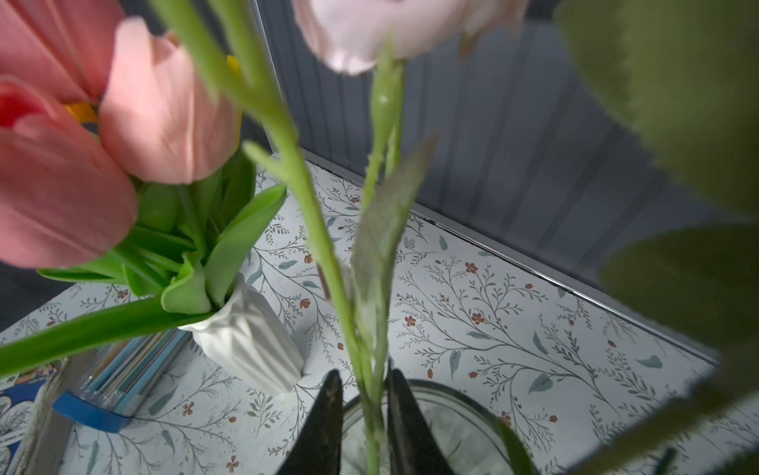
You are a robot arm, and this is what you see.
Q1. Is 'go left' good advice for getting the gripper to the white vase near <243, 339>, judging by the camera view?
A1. yes

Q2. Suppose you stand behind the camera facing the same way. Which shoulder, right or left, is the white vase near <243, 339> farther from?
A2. right

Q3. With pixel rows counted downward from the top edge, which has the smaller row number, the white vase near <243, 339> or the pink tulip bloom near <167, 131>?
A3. the pink tulip bloom

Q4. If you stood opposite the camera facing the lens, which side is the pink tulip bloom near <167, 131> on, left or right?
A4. right

